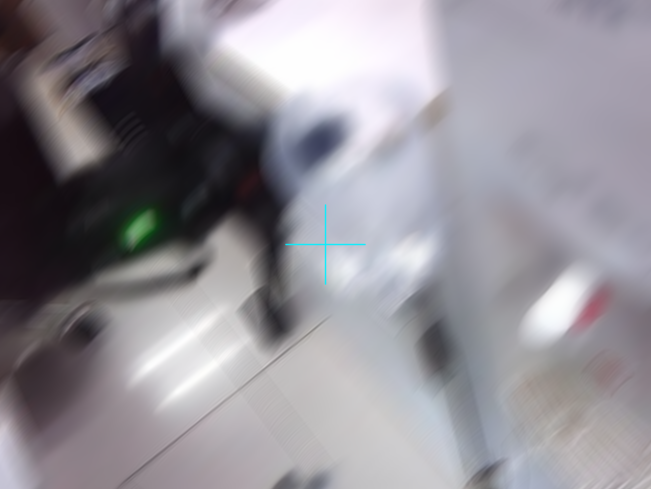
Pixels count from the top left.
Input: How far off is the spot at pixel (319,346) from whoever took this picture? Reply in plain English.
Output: The distance from the camera to the spot at pixel (319,346) is 127.4 centimetres.
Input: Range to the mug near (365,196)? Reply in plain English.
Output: In camera coordinates, the mug near (365,196) has a depth of 28.7 centimetres.
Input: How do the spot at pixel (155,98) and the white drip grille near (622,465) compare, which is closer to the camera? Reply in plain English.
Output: Of the spot at pixel (155,98) and the white drip grille near (622,465), the shallower in depth is the spot at pixel (155,98).
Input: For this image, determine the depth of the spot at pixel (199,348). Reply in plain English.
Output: The spot at pixel (199,348) appears at a camera distance of 136.6 centimetres.
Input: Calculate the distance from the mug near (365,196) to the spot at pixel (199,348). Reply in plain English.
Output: The estimated distance from the spot at pixel (199,348) to the mug near (365,196) is 114.3 centimetres.
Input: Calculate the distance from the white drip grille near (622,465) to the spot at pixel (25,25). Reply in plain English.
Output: The spot at pixel (25,25) lies at a distance from the white drip grille near (622,465) of about 239.7 centimetres.
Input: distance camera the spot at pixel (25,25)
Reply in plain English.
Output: The spot at pixel (25,25) is at a depth of 226.4 centimetres.
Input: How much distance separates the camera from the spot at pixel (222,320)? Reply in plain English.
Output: Seen from the camera, the spot at pixel (222,320) lies at a depth of 139.5 centimetres.
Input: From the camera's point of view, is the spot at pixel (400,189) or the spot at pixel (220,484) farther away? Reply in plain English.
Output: Between the spot at pixel (220,484) and the spot at pixel (400,189), the one lying at greater depth is the spot at pixel (220,484).
